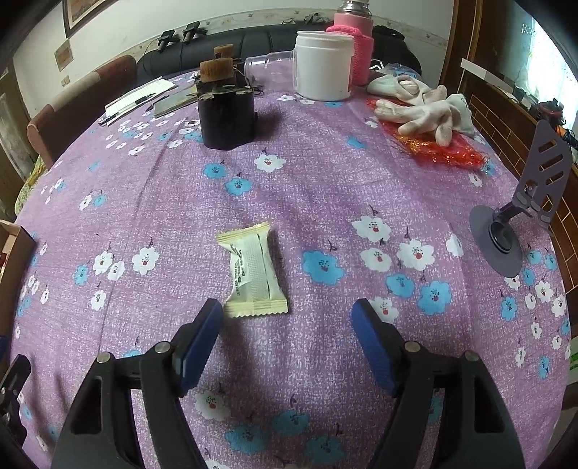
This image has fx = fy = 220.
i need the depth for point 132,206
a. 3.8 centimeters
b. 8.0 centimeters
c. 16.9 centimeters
c.

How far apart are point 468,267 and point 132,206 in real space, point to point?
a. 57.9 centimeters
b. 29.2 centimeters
b.

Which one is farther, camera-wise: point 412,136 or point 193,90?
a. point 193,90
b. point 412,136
a.

